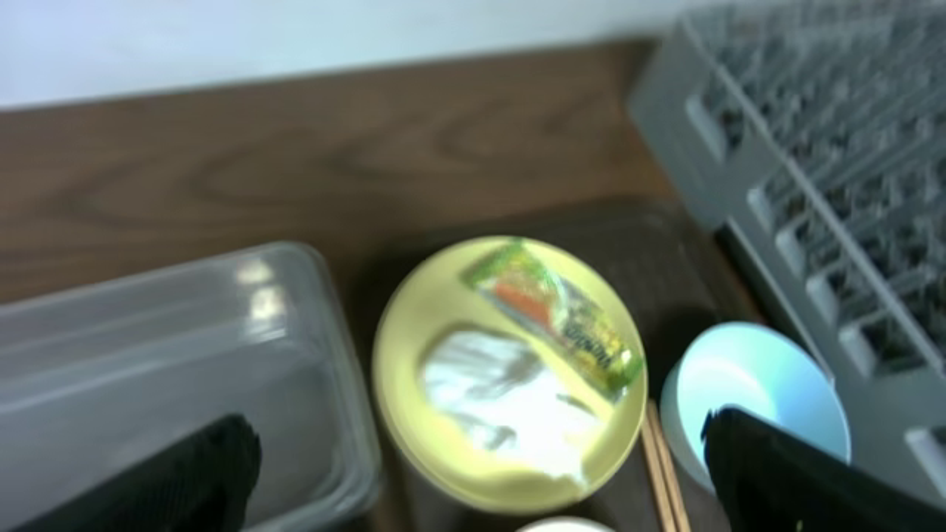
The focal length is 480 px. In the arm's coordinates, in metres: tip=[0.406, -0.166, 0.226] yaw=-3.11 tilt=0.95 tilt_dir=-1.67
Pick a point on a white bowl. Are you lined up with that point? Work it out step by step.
White bowl: pixel (747, 370)
Going straight down, the gripper lands at: (405, 492)
Gap right in the image ≈ 0.244 m
Gap up in the image ≈ 0.085 m
Image right, in the arm's axes = (cos(yaw), sin(yaw)) = (cos(-3.11), sin(-3.11)) = (-1.000, -0.032)
Image up, in the arm's axes = (-sin(yaw), cos(yaw)) = (0.032, -1.000)
Move = gap right × image right + gap up × image up = 0.244 × (-1.000, -0.032) + 0.085 × (0.032, -1.000) = (-0.241, -0.093) m
Target = tip + move = (0.406, -0.166) + (-0.241, -0.093) = (0.165, -0.259) m
Distance to move = √((-0.241)² + (-0.093)²) = 0.258 m
Lined up (within 0.02 m)? 0.258 ≥ 0.02, so no
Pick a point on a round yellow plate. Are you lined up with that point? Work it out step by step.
Round yellow plate: pixel (435, 305)
Going straight down, the gripper lands at: (405, 492)
Gap right in the image ≈ 0.012 m
Gap up in the image ≈ 0.124 m
Image right, in the arm's axes = (cos(yaw), sin(yaw)) = (cos(-3.11), sin(-3.11)) = (-1.000, -0.032)
Image up, in the arm's axes = (-sin(yaw), cos(yaw)) = (0.032, -1.000)
Move = gap right × image right + gap up × image up = 0.012 × (-1.000, -0.032) + 0.124 × (0.032, -1.000) = (-0.008, -0.124) m
Target = tip + move = (0.406, -0.166) + (-0.008, -0.124) = (0.398, -0.290) m
Distance to move = √((-0.008)² + (-0.124)²) = 0.124 m
Lined up (within 0.02 m)? 0.124 ≥ 0.02, so no
